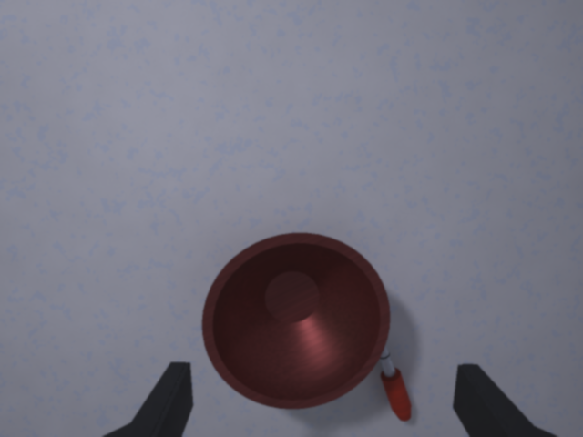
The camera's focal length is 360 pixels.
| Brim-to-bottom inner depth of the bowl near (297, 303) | 3 cm |
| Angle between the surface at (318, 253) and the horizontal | 54° |
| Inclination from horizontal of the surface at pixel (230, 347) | 61° |
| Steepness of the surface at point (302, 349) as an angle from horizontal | 47° |
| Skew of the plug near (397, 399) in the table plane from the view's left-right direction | 70° |
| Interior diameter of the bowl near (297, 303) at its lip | 7 cm |
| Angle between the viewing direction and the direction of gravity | 11° |
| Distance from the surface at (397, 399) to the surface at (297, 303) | 8 cm |
